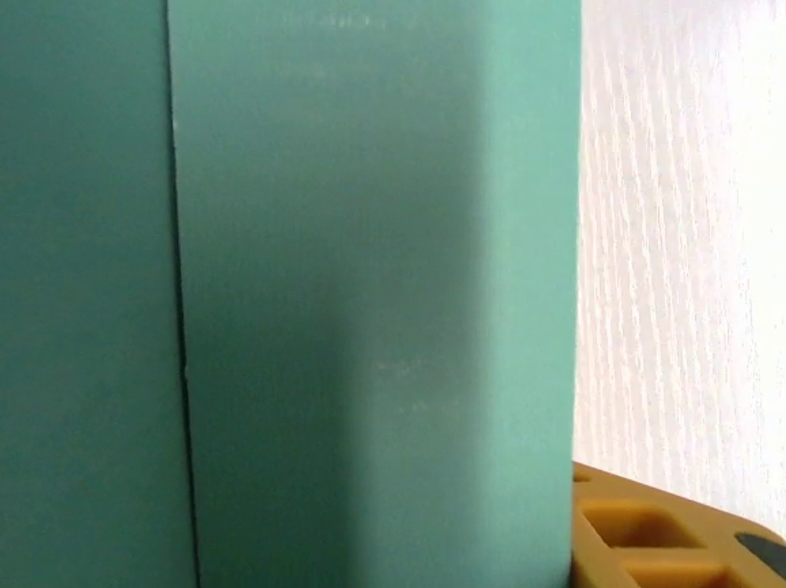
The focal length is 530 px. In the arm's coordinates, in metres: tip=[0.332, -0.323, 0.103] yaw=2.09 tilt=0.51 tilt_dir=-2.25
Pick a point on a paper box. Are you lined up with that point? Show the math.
Paper box: at (352, 283)
Where the gripper would land: (386, 479)
Error right in the image ~ 0.004 m
Error up in the image ~ 0.033 m
Image right, in the arm's axes = (cos(yaw), sin(yaw)) = (cos(2.09), sin(2.09)) = (-0.496, 0.868)
Image up, in the arm's axes = (-sin(yaw), cos(yaw)) = (-0.868, -0.496)
Move = error right * image right + error up * image up = 0.004 * (-0.496, 0.868) + 0.033 * (-0.868, -0.496) = (-0.031, -0.013) m
Goal = tip + move = (0.332, -0.323) + (-0.031, -0.013) = (0.301, -0.336) m
Length of the move = sqrt((-0.031)**2 + (-0.013)**2) = 0.034 m
Lined up (within 0.02 m)? 0.034 >= 0.02, so no
